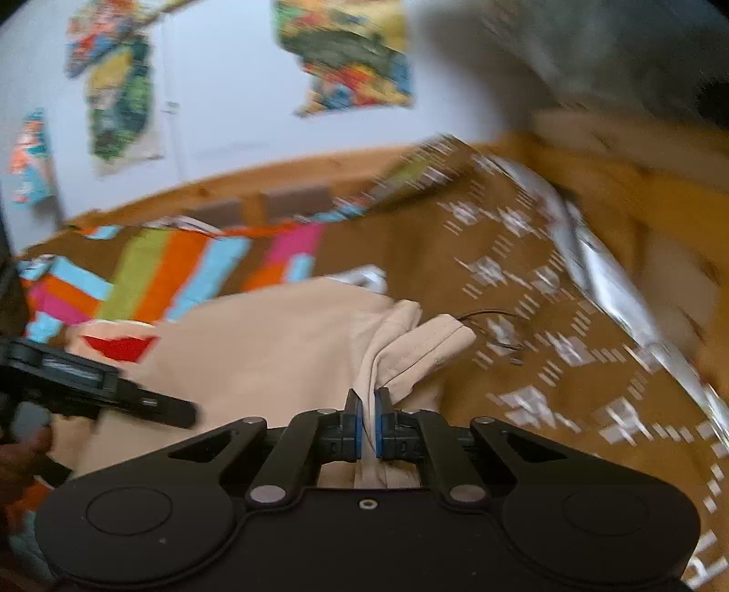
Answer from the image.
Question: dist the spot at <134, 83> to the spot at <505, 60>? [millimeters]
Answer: ~868 mm

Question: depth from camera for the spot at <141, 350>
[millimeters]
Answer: It's roughly 410 mm from the lens.

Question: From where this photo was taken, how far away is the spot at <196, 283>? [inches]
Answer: Looks like 20.8 in.

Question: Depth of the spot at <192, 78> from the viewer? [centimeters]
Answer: Roughly 55.0 cm.

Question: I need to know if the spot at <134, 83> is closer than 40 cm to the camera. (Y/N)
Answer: N

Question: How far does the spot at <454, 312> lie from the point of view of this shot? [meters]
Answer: The camera is 0.333 m from the spot at <454, 312>.

